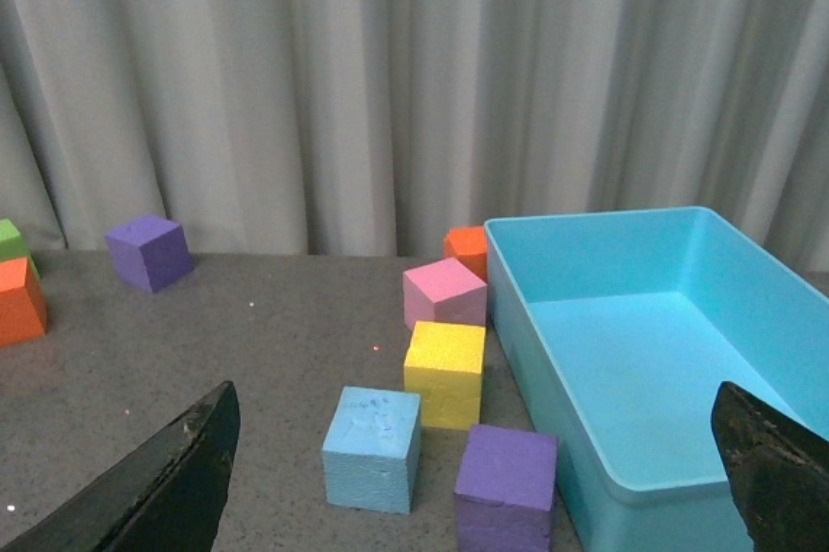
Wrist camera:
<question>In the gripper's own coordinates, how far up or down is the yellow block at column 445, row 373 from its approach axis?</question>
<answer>Down by 21.5 cm</answer>
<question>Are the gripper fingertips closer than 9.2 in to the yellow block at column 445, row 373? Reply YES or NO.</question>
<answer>NO</answer>
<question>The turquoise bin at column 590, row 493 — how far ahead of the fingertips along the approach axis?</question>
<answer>15.3 cm</answer>
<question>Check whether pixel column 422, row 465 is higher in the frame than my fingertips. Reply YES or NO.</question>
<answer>NO</answer>
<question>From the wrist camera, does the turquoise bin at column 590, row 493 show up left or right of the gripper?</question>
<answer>Right</answer>
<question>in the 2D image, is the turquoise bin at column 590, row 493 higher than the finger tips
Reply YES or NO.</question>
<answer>NO</answer>
